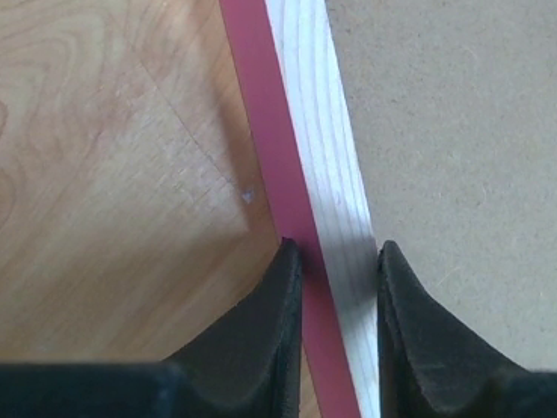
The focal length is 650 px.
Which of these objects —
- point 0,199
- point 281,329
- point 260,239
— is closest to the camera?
point 281,329

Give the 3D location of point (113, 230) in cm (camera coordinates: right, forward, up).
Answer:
(-3.3, 13.8, -0.4)

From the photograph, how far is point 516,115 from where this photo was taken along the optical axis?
0.181 m

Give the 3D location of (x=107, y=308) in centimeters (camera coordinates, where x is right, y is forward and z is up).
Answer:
(-3.4, 13.9, -2.0)

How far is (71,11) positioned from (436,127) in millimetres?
91

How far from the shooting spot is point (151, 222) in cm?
14.2

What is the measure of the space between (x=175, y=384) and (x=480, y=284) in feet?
0.496

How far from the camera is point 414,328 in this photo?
3.60 inches

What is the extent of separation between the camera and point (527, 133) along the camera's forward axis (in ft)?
0.603

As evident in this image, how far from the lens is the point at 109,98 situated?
0.134 metres

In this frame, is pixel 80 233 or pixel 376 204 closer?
pixel 80 233

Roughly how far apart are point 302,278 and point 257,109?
0.152 ft

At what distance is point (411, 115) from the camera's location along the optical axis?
161 millimetres

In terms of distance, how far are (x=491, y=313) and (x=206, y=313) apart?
0.271 feet

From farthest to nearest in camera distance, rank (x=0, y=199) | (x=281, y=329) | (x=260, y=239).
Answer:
(x=260, y=239) > (x=0, y=199) > (x=281, y=329)

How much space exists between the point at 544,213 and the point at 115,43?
13.2 cm

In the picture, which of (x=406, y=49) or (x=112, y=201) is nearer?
(x=112, y=201)

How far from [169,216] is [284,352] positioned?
0.066 m

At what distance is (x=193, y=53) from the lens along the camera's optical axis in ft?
0.466

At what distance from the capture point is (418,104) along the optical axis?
162 millimetres

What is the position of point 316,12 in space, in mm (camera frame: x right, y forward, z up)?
(8, 136, 42)

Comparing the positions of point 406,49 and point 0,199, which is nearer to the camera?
point 0,199

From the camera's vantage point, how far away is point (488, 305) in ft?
0.594
